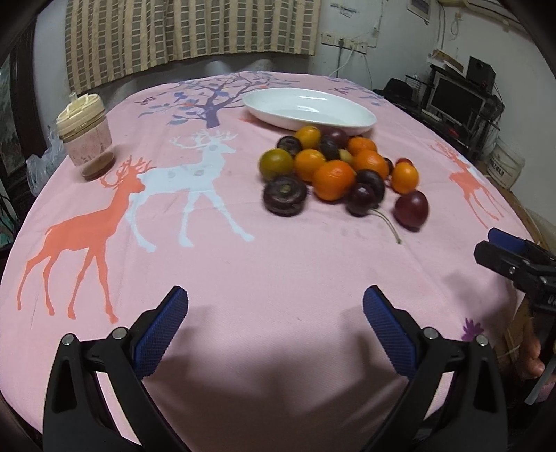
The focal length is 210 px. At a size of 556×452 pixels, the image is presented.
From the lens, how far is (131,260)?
0.502 feet

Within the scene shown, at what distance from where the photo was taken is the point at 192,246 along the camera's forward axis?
0.168 metres

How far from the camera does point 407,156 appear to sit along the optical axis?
0.309 meters

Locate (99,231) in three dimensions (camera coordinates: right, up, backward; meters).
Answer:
(-0.185, -0.003, -0.169)

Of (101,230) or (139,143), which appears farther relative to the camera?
(139,143)

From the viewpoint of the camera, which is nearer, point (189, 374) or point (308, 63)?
point (189, 374)

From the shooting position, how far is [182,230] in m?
0.178

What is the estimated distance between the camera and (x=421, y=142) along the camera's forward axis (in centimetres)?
35.9

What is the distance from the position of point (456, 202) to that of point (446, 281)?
16.4 centimetres

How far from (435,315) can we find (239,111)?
0.440m

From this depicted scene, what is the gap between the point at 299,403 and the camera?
3.73 inches

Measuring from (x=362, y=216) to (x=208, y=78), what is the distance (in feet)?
2.462

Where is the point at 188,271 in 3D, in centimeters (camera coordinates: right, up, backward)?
(-6.6, -3.3, -15.2)

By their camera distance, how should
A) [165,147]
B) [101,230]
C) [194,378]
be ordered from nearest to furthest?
[194,378] < [101,230] < [165,147]

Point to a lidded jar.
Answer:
(85,138)

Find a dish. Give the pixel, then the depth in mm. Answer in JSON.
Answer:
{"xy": [309, 109], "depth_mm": 400}

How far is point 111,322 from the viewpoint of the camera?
11.5cm

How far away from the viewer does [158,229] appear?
177mm

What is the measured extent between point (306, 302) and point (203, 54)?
116.2cm
